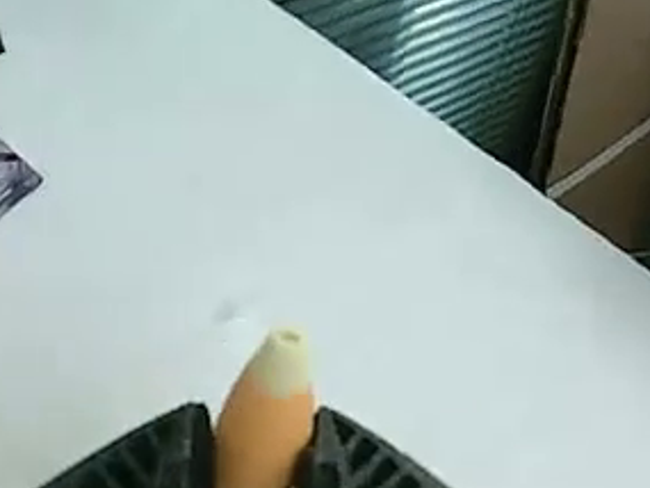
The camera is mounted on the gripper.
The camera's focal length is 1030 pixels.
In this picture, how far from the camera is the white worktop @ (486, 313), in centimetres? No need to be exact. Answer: Somewhere near 52 cm.
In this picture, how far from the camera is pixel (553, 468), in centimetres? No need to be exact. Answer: Somewhere near 46 cm.
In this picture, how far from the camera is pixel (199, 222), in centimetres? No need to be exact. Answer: Somewhere near 54 cm.
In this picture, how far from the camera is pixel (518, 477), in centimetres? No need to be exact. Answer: Somewhere near 45 cm.
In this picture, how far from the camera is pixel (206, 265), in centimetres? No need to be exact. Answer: Somewhere near 51 cm.
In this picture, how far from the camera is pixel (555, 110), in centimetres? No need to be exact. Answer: Somewhere near 124 cm.
